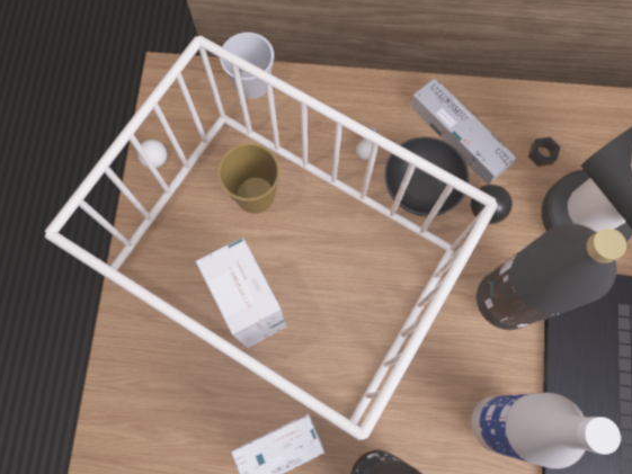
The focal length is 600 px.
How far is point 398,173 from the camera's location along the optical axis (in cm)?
90.4

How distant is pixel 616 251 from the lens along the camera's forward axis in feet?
1.840

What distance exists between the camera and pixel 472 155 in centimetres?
88.8

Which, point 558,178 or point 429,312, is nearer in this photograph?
point 429,312

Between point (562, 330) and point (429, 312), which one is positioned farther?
point (562, 330)

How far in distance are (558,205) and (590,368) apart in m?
0.232

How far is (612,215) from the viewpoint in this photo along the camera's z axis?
780 millimetres

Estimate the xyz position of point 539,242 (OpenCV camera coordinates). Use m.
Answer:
(0.239, 0.006, 0.642)

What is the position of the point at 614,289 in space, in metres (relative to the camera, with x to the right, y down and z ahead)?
(0.425, 0.075, 0.855)

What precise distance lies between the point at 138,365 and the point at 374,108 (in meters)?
0.524

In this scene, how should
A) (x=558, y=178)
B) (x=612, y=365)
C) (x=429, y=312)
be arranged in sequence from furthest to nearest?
(x=558, y=178), (x=612, y=365), (x=429, y=312)

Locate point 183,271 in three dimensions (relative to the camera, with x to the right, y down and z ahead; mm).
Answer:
(-194, 51, 871)

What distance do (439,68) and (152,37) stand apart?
0.849 m

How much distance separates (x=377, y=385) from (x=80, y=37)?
4.653 feet

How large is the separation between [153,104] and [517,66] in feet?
3.150

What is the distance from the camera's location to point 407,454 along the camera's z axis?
805 mm

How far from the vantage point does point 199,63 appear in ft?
3.162

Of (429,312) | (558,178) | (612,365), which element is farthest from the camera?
(558,178)

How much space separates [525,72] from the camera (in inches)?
54.60

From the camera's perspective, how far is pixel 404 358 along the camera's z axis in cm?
62.2

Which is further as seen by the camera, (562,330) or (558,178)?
(558,178)

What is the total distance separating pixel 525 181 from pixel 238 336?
0.501m

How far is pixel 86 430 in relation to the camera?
81.1cm
